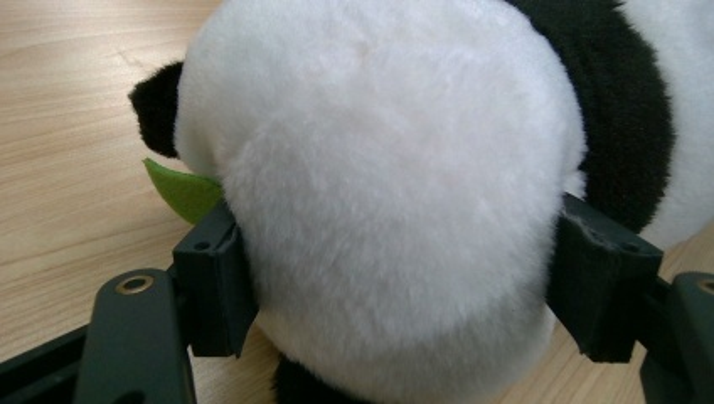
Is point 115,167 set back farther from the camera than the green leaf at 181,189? Yes.
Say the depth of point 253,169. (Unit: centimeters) Approx. 7.7 centimeters.
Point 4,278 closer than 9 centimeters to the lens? No.
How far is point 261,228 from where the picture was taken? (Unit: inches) Approx. 3.0 inches.
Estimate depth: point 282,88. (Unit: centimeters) Approx. 8.1 centimeters.
